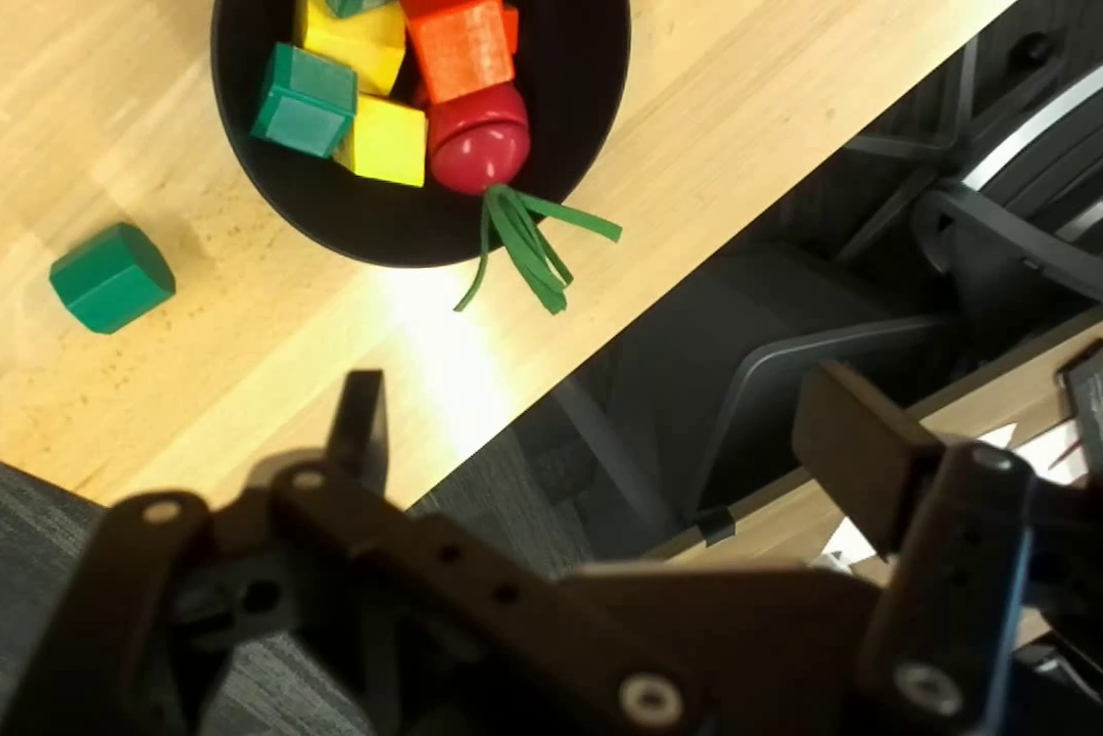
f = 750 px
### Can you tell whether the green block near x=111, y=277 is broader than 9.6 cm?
No.

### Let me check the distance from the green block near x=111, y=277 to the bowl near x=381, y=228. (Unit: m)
Approx. 0.122 m.

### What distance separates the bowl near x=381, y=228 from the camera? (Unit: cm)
Approx. 34.6 cm.

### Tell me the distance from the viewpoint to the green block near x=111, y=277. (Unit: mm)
Approx. 335 mm.

